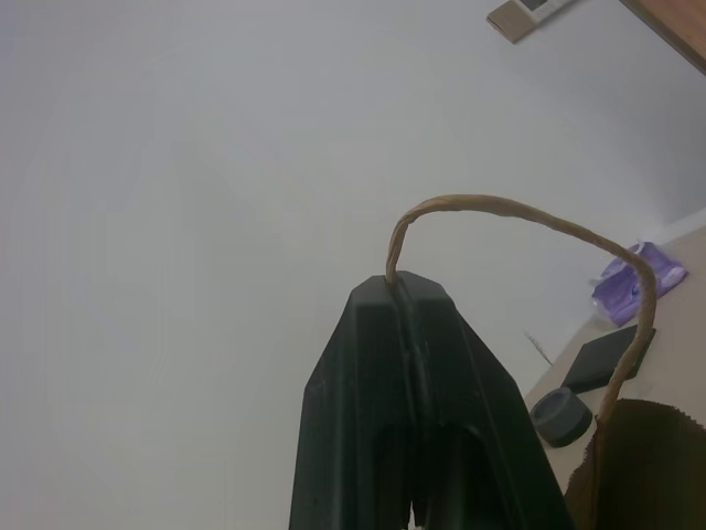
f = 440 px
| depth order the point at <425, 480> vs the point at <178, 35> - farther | The point at <178, 35> |
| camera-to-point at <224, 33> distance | 83.8 cm |
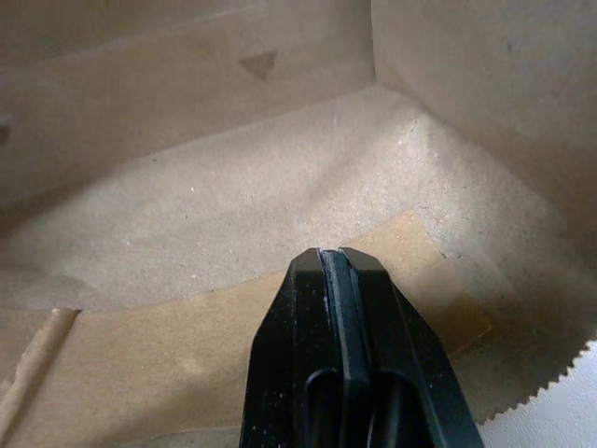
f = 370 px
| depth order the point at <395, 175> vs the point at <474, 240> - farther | The point at <395, 175> |
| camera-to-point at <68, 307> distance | 11.2 cm |
